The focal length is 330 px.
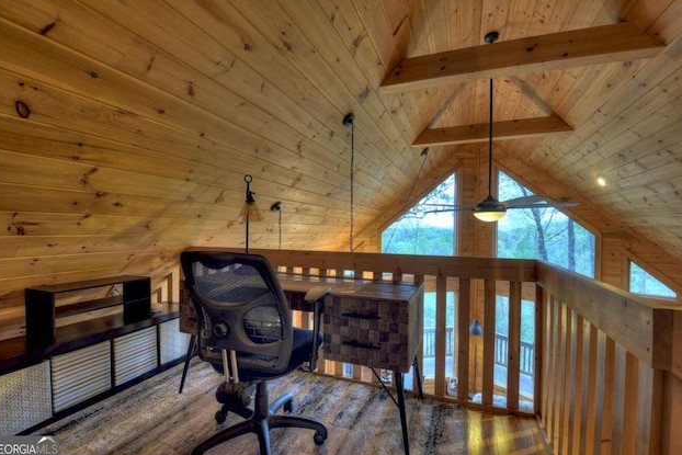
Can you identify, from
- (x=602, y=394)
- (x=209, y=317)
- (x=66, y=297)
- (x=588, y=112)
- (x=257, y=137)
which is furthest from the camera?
(x=588, y=112)

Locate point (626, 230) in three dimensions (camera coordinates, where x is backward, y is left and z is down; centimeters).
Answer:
(-473, -414, 5)

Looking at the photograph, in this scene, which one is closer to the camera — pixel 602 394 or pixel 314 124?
pixel 602 394

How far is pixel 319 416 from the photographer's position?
193 centimetres

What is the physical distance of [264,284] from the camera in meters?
1.32

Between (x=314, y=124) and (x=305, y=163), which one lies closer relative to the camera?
(x=314, y=124)

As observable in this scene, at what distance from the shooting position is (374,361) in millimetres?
1579

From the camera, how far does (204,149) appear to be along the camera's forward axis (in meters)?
1.75

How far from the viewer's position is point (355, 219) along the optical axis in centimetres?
505

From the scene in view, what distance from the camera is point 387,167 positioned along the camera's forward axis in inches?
152

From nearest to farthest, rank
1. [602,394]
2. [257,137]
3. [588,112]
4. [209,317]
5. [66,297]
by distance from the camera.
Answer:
[602,394], [209,317], [257,137], [66,297], [588,112]

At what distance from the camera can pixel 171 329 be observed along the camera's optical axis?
8.53 ft

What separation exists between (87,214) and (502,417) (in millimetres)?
2568

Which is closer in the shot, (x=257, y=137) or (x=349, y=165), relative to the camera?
(x=257, y=137)

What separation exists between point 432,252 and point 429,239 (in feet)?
0.81

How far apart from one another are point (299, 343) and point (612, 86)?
9.32 ft

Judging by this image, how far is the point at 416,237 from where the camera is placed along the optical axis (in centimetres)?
595

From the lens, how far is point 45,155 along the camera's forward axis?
50.4 inches

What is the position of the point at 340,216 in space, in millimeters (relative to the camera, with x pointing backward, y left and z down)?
(-4366, 6, -149)

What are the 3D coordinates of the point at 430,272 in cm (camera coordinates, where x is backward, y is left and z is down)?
(-202, -55, 28)

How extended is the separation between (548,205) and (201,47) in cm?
270

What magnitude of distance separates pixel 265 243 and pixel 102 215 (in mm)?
1960

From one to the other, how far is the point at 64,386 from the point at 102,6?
206 centimetres
